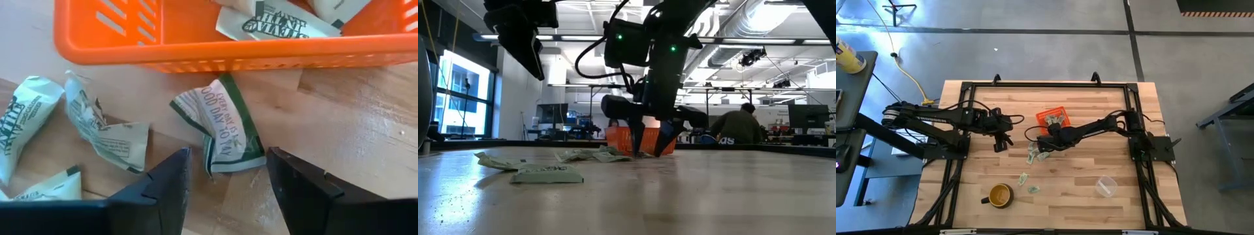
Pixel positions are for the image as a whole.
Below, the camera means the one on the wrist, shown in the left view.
Prompt: Lining up with the crumpled green-and-white scrap at 223,127 — what's the left/right and up/down move for the gripper? Reply in plain English.
Response: Shift 4 mm left and 13 mm up.

